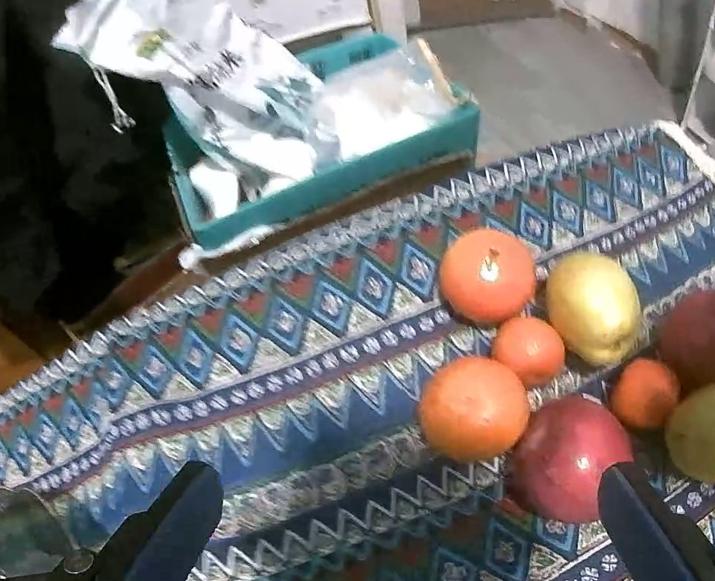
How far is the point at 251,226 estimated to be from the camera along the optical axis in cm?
46.6

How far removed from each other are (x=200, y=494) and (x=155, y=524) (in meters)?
0.019

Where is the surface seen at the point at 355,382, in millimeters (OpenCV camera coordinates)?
(-2, 63, 309)

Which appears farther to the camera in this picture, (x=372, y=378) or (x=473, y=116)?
(x=473, y=116)

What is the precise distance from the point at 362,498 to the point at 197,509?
186 mm

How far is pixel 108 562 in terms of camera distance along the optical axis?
6.6cm

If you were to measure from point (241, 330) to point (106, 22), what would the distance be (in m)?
0.354

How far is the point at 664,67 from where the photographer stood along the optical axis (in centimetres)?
107.2

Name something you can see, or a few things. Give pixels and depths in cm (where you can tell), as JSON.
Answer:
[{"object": "glass bowl", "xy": [5, 535]}, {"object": "patterned cloth", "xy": [292, 397], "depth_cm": 30.6}]

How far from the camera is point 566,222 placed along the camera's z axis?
1.174 ft

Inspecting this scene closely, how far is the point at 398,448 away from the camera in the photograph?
0.278 metres

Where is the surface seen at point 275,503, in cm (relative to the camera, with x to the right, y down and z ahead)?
(-5.4, 13.1, 26.1)

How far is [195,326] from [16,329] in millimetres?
630

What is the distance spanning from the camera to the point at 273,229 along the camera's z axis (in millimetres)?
477

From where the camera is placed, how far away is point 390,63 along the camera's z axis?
1.491 ft

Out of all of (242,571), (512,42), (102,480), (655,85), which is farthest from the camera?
(512,42)

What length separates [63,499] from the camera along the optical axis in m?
0.289

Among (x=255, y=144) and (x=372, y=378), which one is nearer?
(x=372, y=378)
